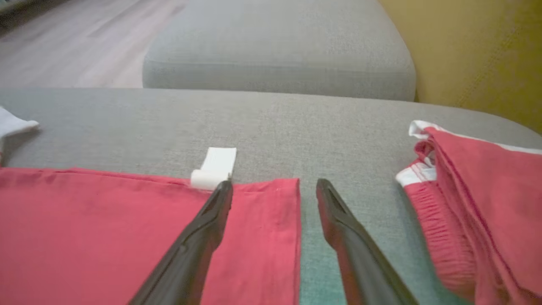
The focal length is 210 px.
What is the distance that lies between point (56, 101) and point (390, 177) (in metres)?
0.39

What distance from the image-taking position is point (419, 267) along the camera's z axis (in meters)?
0.13

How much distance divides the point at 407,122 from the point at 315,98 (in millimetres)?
107

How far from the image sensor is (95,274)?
0.12 metres

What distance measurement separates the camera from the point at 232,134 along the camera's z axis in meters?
0.20

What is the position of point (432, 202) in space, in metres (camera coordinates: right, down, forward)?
(0.100, 0.021, 0.127)

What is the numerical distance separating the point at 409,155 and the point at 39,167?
1.093ft

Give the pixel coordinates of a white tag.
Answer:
[215, 167]

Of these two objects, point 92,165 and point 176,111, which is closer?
point 92,165

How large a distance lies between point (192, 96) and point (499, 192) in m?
0.29

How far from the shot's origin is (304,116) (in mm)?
226

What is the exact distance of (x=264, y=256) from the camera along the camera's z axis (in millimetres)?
129

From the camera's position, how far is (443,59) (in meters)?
0.36

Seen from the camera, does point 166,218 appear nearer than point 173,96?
Yes

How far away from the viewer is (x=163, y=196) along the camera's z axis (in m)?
0.15

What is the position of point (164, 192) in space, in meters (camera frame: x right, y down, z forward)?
(-0.078, 0.017, 0.152)

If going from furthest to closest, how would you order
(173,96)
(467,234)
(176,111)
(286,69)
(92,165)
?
(286,69) → (173,96) → (176,111) → (92,165) → (467,234)

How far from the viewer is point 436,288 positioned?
0.12m
